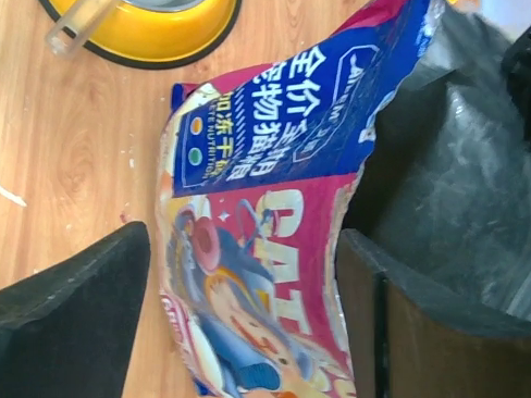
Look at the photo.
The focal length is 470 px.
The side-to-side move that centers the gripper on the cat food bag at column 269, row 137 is 11 mm right.
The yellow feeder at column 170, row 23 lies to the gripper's left.
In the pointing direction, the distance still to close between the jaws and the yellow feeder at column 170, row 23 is 300 mm.
